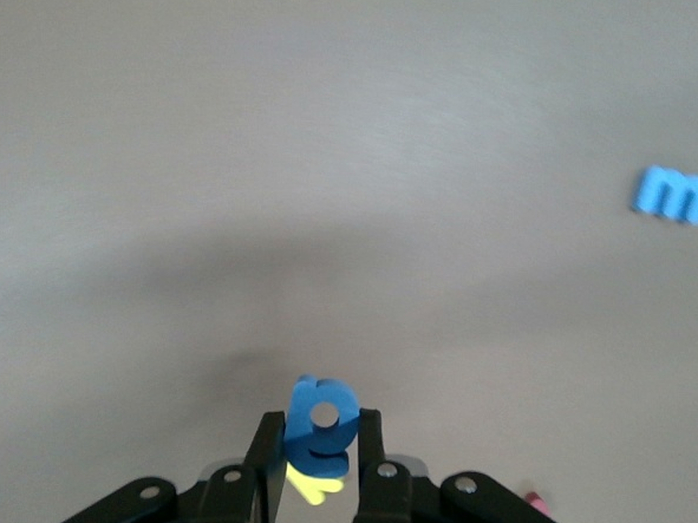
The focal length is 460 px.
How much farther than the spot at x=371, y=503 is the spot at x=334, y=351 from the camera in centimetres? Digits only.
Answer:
14.9
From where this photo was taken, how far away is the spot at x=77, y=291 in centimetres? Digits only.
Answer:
24.0
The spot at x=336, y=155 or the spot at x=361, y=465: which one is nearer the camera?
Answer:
spot at x=361, y=465
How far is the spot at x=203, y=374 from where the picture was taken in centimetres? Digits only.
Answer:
24.9
